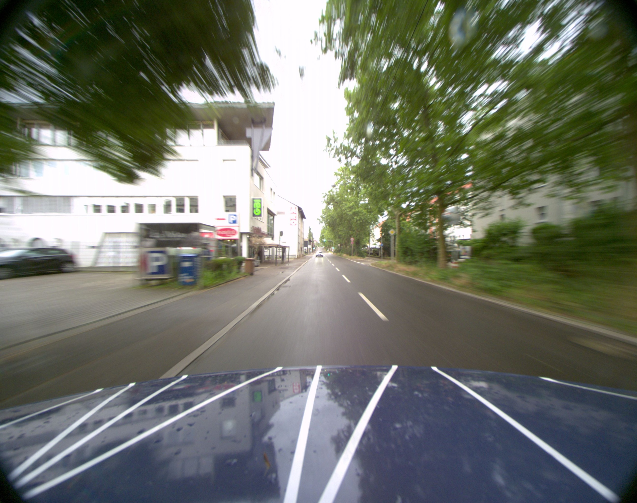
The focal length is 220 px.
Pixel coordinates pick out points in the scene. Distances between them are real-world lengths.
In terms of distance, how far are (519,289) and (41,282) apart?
717 inches

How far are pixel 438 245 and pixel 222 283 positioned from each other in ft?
39.2

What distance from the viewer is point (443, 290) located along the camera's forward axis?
853cm

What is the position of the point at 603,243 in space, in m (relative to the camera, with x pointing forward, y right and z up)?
(4.74, 6.02, 0.22)

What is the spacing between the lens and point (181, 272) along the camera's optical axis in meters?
8.66

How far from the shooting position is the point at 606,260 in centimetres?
504

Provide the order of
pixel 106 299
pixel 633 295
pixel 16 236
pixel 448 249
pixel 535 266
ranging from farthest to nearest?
pixel 16 236, pixel 448 249, pixel 106 299, pixel 535 266, pixel 633 295

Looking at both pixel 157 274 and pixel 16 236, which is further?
pixel 16 236

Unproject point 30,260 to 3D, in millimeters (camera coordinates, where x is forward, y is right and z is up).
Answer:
(10855, -14059, -339)

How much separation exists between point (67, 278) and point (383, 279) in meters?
16.4

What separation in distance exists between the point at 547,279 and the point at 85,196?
30.8m

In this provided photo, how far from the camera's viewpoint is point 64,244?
20.0 m

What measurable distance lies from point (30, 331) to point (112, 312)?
1446 mm

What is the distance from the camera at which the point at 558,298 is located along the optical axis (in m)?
5.62

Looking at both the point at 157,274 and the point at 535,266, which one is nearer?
the point at 535,266

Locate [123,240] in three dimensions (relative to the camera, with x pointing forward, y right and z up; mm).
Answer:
(20011, -17567, 1254)

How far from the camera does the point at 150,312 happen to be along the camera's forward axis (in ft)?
19.6

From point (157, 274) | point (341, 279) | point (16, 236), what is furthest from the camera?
point (16, 236)

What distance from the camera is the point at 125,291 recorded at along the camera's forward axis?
838 centimetres

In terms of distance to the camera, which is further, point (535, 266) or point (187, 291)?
point (187, 291)

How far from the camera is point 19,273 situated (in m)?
10.4

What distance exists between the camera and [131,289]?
8905mm

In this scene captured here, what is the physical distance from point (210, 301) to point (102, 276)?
979 centimetres
